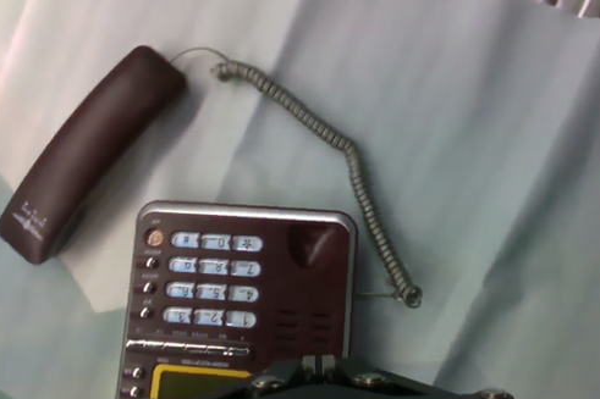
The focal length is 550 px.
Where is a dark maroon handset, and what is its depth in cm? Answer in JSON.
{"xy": [144, 83], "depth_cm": 39.5}
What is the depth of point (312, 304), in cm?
37.4
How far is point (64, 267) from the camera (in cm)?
42.7
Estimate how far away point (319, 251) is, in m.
0.375
